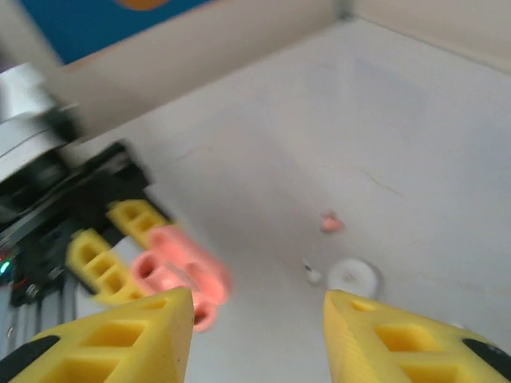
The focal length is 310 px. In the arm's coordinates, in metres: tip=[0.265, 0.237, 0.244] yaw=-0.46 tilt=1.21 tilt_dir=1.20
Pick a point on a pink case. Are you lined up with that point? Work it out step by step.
Pink case: pixel (174, 263)
Going straight down, the gripper lands: below the image
Offset right in the image ≈ -0.062 m
Offset up in the image ≈ 0.052 m
Image right, in the arm's axes = (cos(yaw), sin(yaw)) = (cos(-0.46), sin(-0.46)) = (0.896, -0.444)
Image up, in the arm's axes = (-sin(yaw), cos(yaw)) = (0.444, 0.896)
Move = offset right * image right + offset up * image up = -0.062 * (0.896, -0.444) + 0.052 * (0.444, 0.896) = (-0.032, 0.074) m
Goal = tip + move = (0.265, 0.237) + (-0.032, 0.074) = (0.233, 0.311) m
Length of the move = sqrt((-0.032)^2 + 0.074^2) = 0.081 m
Lined up (within 0.02 m)? 0.081 >= 0.02, so no
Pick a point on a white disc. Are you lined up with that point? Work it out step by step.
White disc: pixel (352, 275)
Going straight down, the gripper lands: below the image
Offset right in the image ≈ 0.048 m
Offset up in the image ≈ 0.108 m
Image right, in the arm's axes = (cos(yaw), sin(yaw)) = (cos(-0.46), sin(-0.46)) = (0.896, -0.444)
Image up, in the arm's axes = (-sin(yaw), cos(yaw)) = (0.444, 0.896)
Move = offset right * image right + offset up * image up = 0.048 * (0.896, -0.444) + 0.108 * (0.444, 0.896) = (0.091, 0.075) m
Goal = tip + move = (0.265, 0.237) + (0.091, 0.075) = (0.356, 0.312) m
Length of the move = sqrt(0.091^2 + 0.075^2) = 0.118 m
Lined up (within 0.02 m)? 0.118 >= 0.02, so no
